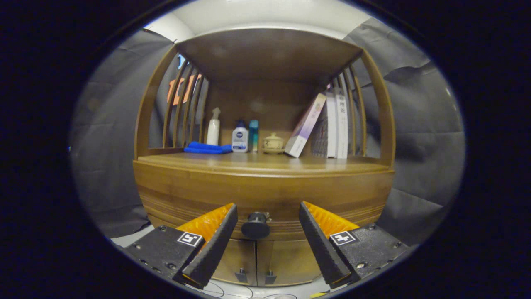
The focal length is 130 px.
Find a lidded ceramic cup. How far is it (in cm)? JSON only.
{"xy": [272, 142], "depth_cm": 45.1}
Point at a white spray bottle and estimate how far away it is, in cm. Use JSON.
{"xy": [213, 127], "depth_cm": 47.7}
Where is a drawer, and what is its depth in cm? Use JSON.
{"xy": [265, 195], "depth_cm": 17.9}
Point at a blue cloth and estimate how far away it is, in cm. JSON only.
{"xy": [207, 147], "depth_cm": 38.7}
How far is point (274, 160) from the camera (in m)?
0.31
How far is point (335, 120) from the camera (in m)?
0.36
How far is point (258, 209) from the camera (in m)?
0.18
